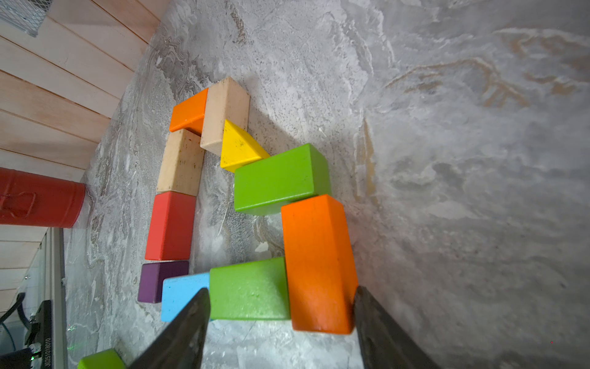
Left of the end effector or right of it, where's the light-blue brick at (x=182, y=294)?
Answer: Left.
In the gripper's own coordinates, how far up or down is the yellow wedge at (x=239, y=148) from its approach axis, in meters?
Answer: 0.040 meters up.
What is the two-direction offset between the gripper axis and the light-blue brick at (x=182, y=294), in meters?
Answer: 0.075 meters left and 0.049 meters down.
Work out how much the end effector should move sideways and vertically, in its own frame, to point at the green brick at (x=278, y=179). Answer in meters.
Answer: 0.004 meters left and 0.032 meters up.
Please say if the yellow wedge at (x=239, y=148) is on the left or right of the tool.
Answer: Left.
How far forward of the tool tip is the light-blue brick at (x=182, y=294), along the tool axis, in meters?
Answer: About 0.038 meters.
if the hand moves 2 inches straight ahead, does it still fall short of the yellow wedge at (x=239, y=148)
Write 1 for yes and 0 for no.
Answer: 1
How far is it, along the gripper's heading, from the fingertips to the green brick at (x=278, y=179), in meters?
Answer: About 0.052 meters.
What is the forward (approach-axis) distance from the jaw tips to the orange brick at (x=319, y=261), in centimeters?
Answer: About 1.2 centimeters.
